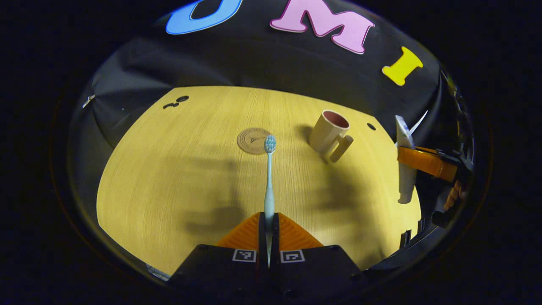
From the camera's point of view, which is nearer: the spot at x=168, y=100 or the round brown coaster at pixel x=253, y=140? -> the round brown coaster at pixel x=253, y=140
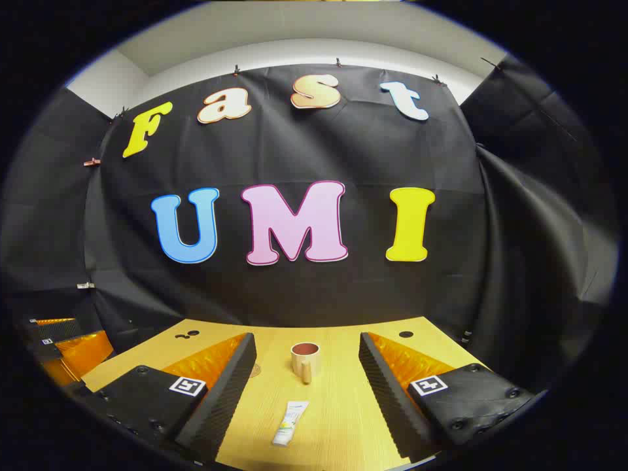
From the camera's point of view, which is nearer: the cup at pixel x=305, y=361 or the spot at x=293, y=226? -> the cup at pixel x=305, y=361
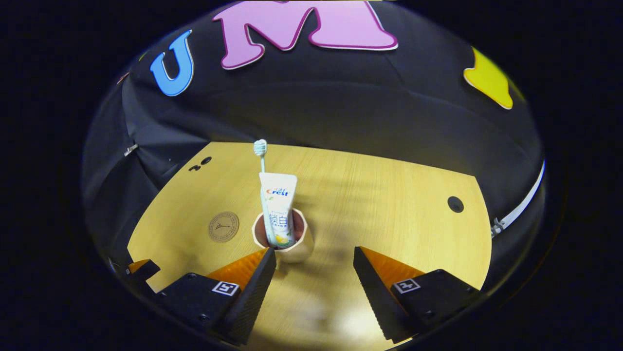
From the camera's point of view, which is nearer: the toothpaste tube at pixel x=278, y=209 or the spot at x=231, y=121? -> the toothpaste tube at pixel x=278, y=209
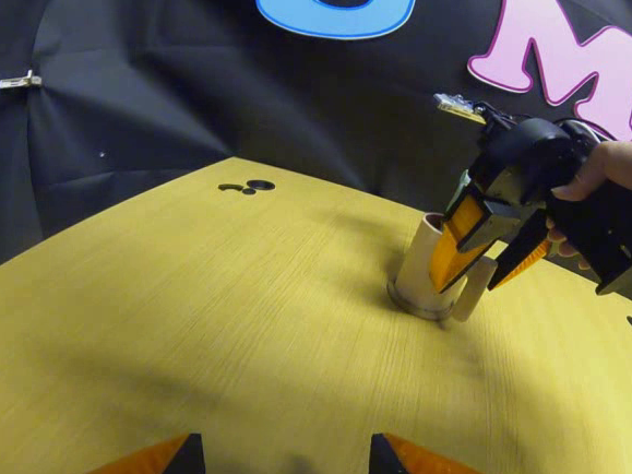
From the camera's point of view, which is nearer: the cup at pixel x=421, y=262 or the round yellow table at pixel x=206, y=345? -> the round yellow table
